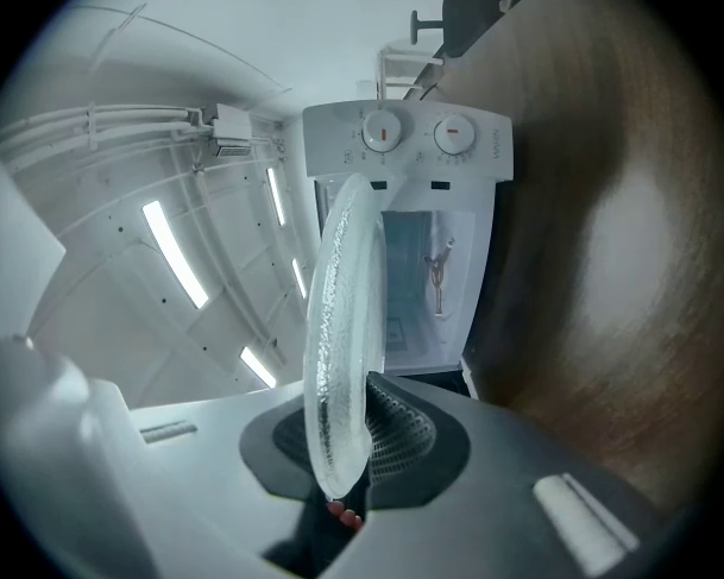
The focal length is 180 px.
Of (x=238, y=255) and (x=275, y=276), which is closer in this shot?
(x=238, y=255)

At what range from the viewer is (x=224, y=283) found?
2.879 m

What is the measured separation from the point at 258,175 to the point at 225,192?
3.767 ft

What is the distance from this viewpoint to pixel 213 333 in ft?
8.803

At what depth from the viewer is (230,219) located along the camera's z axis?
297.1cm

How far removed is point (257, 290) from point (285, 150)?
154.92 inches

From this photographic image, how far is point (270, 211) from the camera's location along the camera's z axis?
4119 mm

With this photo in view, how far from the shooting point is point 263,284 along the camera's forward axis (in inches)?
165.90

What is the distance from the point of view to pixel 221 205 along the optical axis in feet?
8.852

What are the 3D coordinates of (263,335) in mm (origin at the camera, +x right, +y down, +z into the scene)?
(-2426, 1144, 4040)

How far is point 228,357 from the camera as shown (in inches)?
118.03

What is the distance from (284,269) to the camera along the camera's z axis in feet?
16.300

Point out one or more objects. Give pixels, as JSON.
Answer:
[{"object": "plate", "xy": [345, 335]}, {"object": "microwave", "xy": [439, 226]}]

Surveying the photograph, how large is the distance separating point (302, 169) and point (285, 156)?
2.040 ft

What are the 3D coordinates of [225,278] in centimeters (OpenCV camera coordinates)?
(-255.0, -19.8, 288.9)

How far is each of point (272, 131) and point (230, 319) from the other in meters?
4.770

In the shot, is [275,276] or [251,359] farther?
[275,276]
